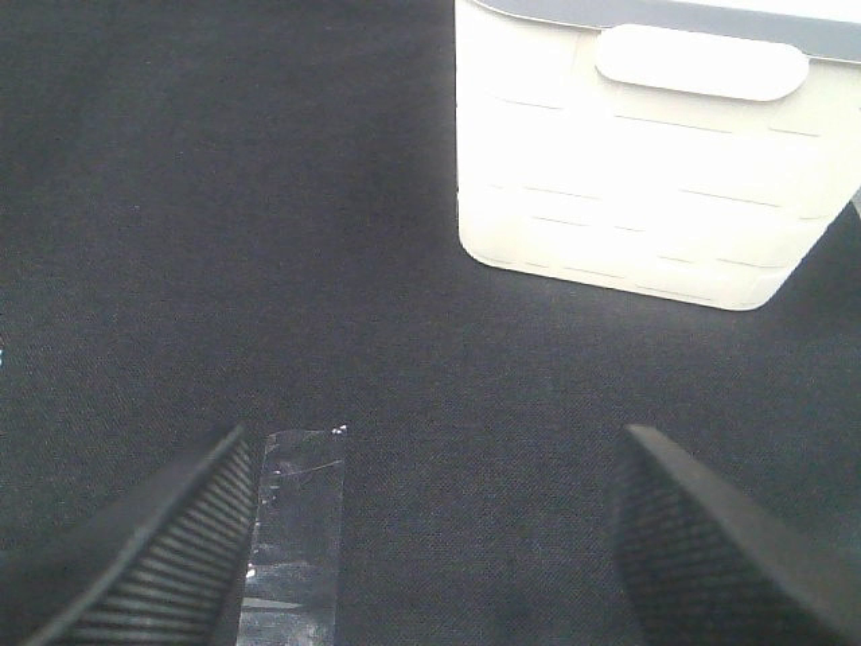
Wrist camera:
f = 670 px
1. I'm the arm. In my wrist camera, how far is the white bin at x=634, y=176 above or below where I'm pointing? [inches]
0.2 in up.
2. Sideways move to line up with the white bin at x=634, y=176, please.
A. 4.4 in left B. 4.4 in right
B. 4.4 in right
3. How far does the TCP still need to travel forward to reach the level of the white bin at x=634, y=176?
A. 9.9 in B. 15.3 in
A. 9.9 in
